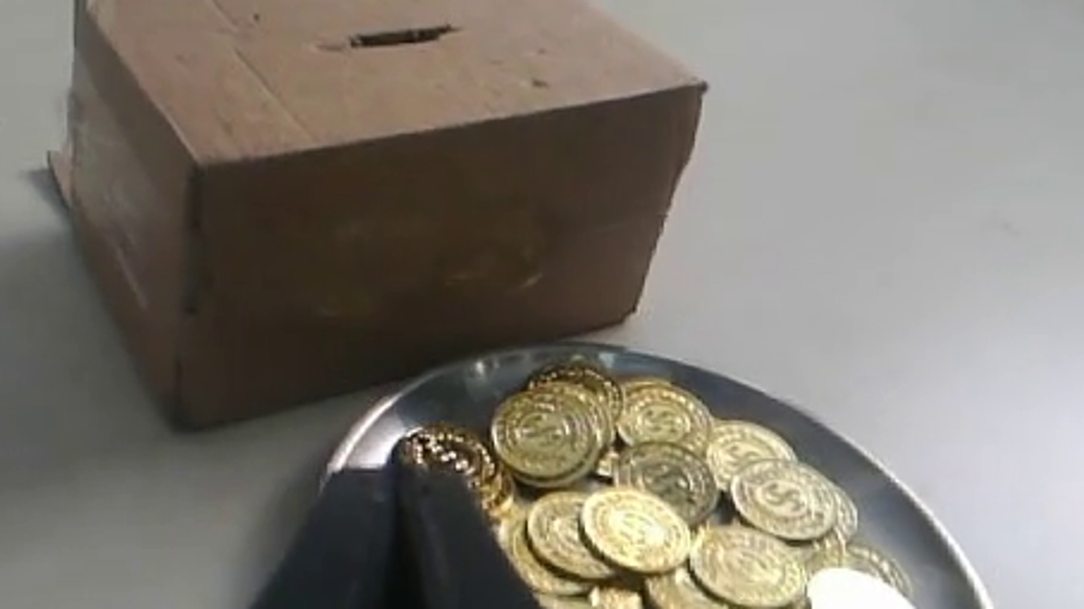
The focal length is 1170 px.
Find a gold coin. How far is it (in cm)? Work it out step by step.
Position in the image: (633, 531)
Opposite edges: (581, 512), (690, 548)
Span in pixels = √((690 - 581)² + (548 - 512)²) = 115 px
Actual span ≈ 3.5 cm
Depth = focal length × actual span / span in pixels = 1170 × 3.5 / 115 = 35.6 cm
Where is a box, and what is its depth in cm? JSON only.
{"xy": [347, 177], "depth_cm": 36.5}
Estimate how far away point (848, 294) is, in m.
0.509
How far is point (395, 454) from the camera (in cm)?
38.1
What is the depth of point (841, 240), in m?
0.546
